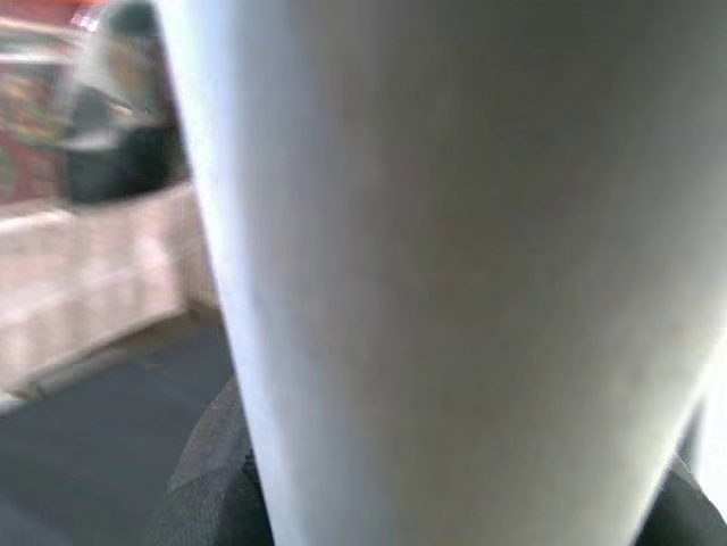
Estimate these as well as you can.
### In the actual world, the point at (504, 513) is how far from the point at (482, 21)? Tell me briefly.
The distance is about 5.2 cm.

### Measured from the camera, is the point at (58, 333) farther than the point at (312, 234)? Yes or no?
yes

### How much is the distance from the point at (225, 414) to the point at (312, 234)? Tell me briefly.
3.9 cm or so.

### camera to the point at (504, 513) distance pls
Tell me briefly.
I'd estimate 5.5 cm.

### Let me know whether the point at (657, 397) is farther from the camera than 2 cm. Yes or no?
yes

